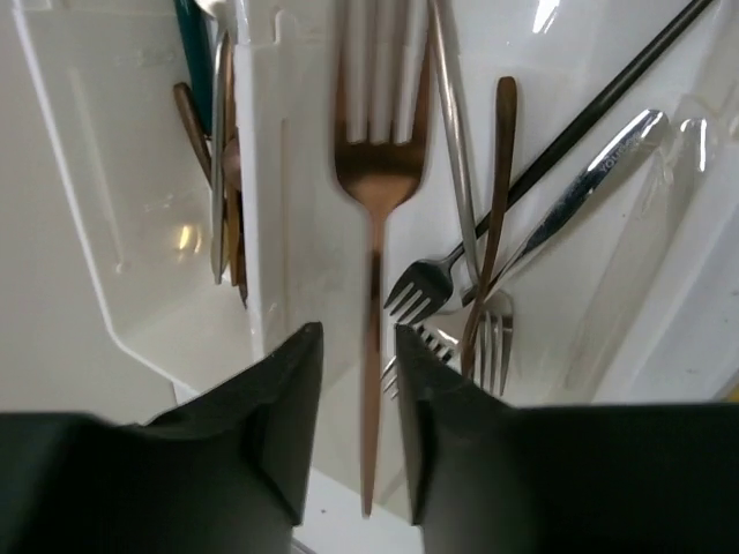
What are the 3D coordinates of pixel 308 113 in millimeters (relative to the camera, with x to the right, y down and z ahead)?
(-25, -66, 174)

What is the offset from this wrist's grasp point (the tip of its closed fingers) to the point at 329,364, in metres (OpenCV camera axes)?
(-0.020, 0.031, 0.118)

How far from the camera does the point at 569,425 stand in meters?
0.032

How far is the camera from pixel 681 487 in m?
0.029

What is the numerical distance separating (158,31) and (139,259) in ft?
0.450

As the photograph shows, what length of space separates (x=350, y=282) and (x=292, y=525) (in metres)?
0.165

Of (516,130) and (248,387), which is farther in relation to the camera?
(516,130)

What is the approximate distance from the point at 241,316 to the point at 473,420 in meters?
0.281

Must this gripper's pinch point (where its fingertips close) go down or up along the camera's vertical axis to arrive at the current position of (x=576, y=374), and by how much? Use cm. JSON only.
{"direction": "down", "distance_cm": 3.2}

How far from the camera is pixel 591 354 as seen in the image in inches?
9.01

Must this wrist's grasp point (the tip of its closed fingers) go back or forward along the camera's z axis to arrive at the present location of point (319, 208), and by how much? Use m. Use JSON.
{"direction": "forward", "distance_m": 0.054}

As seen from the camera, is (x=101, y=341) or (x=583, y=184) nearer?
(x=583, y=184)

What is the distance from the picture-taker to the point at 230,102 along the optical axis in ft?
0.855

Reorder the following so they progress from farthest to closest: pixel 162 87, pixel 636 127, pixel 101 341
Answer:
pixel 101 341, pixel 162 87, pixel 636 127

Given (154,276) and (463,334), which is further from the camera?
(154,276)

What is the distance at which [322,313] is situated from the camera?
0.790 feet

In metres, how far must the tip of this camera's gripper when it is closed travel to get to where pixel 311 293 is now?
0.080

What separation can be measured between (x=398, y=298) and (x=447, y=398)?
17.4 centimetres

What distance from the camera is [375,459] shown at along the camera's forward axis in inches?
9.45

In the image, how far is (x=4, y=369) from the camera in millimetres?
349

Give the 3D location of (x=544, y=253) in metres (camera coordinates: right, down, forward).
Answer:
(0.081, -0.014, 0.213)

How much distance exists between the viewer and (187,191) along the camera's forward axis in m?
0.307

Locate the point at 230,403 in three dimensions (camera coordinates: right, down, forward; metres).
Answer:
(-0.026, 0.022, 0.081)

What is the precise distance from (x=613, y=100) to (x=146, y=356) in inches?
11.64

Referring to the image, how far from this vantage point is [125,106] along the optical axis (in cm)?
25.1

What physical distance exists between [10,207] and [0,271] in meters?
0.048

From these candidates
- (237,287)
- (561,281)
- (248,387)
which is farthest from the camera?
(237,287)
